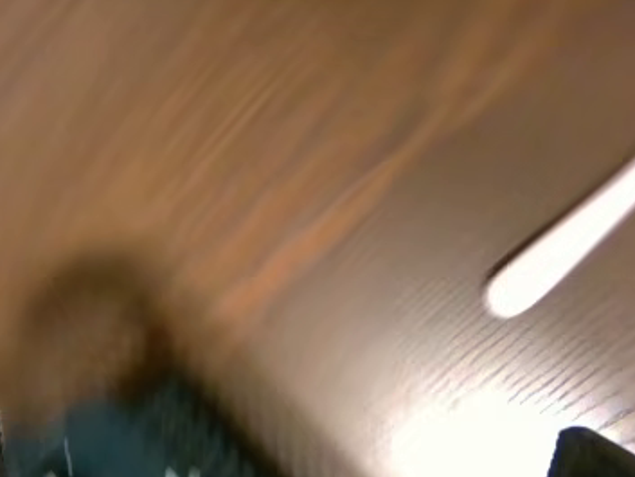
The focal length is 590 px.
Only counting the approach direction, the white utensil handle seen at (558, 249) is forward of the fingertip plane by 0.186 m.
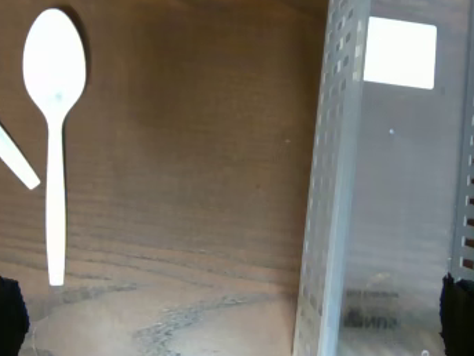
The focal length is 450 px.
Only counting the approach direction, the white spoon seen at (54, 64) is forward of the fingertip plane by 0.204 m.
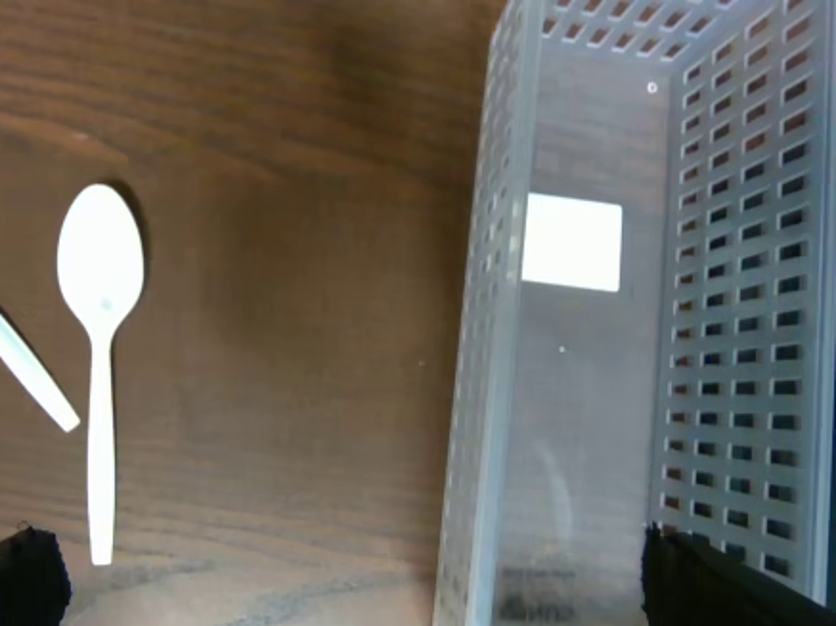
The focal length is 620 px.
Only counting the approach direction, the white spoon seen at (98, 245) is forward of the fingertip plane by 0.206 m.
